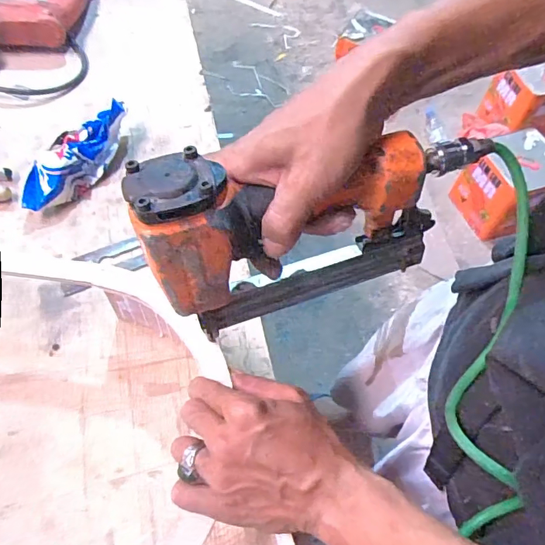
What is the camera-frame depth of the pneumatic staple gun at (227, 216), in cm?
35.0
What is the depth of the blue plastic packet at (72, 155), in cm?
59.3
